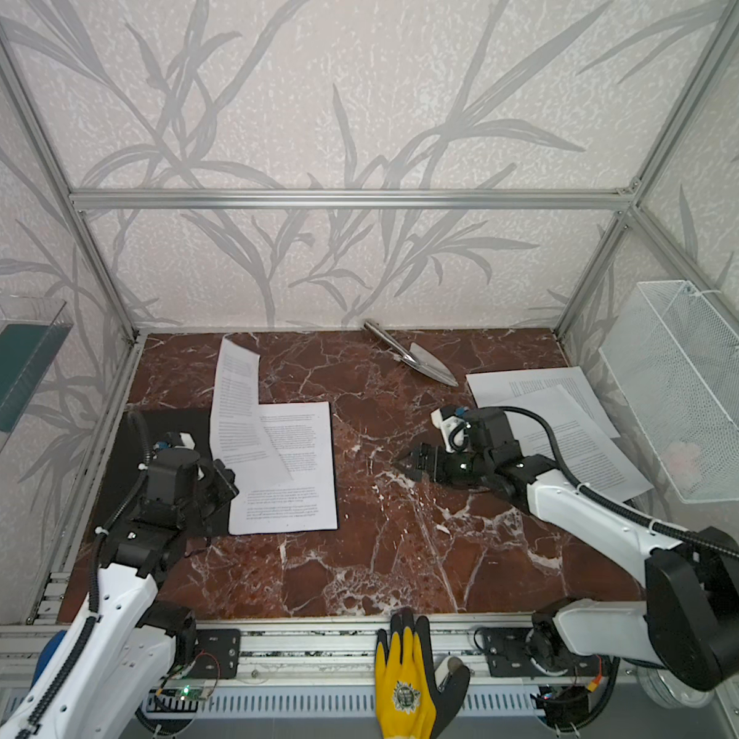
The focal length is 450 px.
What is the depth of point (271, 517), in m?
0.901
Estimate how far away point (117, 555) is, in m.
0.536
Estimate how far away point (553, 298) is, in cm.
120.8
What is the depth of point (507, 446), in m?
0.694
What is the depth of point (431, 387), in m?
1.123
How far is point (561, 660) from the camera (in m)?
0.695
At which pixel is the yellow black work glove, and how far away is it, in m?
(411, 702), 0.695 m
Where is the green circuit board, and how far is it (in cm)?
(188, 693), 72.2 cm
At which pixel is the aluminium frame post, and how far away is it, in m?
(118, 305), 1.174 m
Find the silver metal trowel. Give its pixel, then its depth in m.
(419, 356), 1.168 m
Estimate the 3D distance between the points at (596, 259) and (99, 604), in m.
1.194
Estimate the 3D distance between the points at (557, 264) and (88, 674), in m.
1.199
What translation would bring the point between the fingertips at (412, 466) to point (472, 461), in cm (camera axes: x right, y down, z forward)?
7.9, -3.3, -11.7
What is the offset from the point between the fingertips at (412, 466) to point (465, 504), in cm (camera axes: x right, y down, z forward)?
12.1, 8.9, 5.6
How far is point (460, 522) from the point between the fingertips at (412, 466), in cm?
16.0
